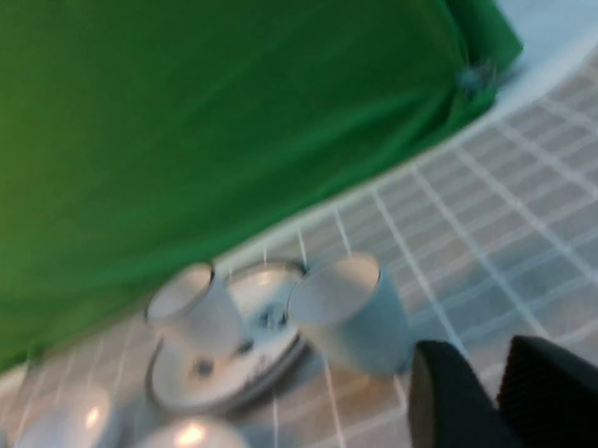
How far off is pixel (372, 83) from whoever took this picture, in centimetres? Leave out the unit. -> 63.5
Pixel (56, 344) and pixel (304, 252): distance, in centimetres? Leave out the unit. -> 39.9
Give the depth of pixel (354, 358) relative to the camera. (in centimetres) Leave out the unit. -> 38.1
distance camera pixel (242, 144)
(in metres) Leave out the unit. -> 0.659
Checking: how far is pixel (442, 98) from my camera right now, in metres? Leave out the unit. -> 0.641
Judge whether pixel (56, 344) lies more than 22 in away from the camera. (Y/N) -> Y
